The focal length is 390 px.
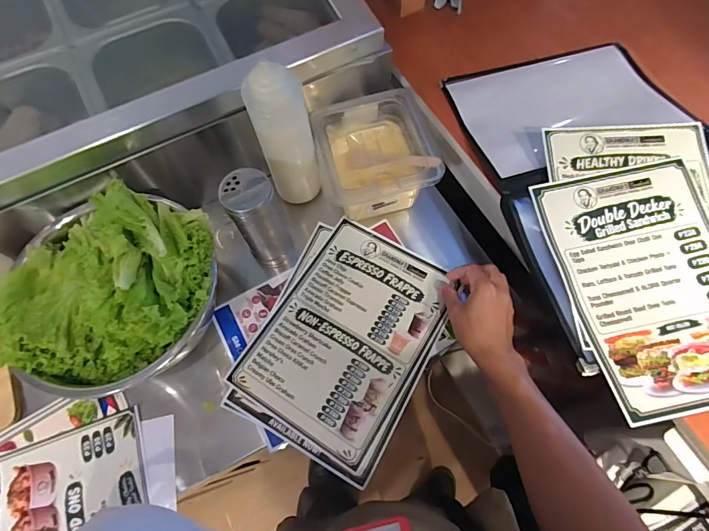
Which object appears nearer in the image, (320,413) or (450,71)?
(320,413)

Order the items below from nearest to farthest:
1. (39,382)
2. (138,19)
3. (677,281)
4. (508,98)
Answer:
(39,382) → (677,281) → (138,19) → (508,98)

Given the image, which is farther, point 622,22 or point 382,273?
point 622,22

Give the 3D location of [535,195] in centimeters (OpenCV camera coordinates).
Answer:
(23.4, -9.0, 50.1)

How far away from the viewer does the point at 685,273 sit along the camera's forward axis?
472 mm

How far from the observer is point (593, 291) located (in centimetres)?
46.8

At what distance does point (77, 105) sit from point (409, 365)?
1.821ft

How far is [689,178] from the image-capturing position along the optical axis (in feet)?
1.664

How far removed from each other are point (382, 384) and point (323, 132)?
0.360 m

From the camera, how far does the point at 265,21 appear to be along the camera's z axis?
1.951ft

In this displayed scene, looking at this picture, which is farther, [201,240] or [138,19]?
[138,19]

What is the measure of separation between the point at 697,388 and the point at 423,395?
94.2 cm

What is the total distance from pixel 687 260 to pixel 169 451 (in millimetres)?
685

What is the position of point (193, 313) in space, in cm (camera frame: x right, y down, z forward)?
(-18.4, 5.6, 43.7)

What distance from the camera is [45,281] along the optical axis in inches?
18.53

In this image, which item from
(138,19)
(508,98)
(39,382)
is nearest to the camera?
(39,382)

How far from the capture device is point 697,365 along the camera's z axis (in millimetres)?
424

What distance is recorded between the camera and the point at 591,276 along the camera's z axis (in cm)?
47.4

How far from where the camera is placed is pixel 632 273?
0.474 meters

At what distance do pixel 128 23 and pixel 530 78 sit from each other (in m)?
0.612

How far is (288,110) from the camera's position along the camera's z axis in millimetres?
460

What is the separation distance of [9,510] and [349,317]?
47.5 cm

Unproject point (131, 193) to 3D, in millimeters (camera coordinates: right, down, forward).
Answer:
(-273, -88, 471)
